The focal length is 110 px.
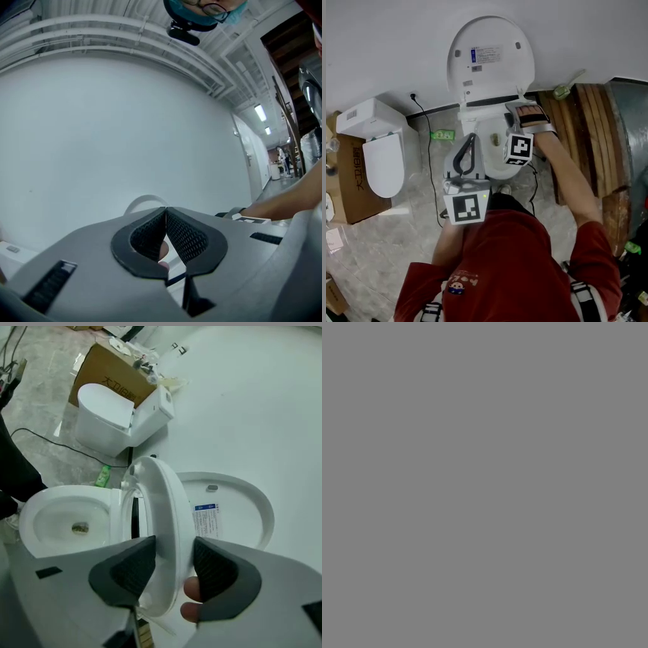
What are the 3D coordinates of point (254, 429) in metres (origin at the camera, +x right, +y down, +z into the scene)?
(0.414, -0.261, 0.373)

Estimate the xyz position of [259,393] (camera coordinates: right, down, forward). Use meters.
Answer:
(0.511, -0.505, 0.358)

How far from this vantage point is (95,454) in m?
0.98

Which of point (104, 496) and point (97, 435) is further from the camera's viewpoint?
point (97, 435)

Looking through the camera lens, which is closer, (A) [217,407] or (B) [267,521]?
(B) [267,521]

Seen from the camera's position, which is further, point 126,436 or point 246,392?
point 126,436

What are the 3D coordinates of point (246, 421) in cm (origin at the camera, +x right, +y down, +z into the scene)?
(40.4, -32.1, 40.7)

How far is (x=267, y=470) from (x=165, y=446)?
66.0cm

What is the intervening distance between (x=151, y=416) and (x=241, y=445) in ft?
1.82

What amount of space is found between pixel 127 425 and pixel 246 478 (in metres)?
0.81

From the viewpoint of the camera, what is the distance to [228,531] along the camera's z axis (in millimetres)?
337

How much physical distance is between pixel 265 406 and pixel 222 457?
0.36 metres

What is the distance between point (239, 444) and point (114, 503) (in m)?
0.64

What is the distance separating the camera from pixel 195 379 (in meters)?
0.77

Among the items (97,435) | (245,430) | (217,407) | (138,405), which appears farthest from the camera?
(138,405)

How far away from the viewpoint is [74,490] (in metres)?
0.44

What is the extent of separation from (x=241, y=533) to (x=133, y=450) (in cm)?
118.5

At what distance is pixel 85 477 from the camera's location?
2.832 feet

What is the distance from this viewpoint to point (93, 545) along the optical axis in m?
0.60

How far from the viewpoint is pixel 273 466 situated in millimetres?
299

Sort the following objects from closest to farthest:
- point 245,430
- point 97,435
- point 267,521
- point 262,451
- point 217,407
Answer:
point 267,521 < point 262,451 < point 245,430 < point 217,407 < point 97,435

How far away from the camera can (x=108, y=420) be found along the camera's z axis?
0.66 metres

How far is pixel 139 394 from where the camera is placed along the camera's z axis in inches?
34.60
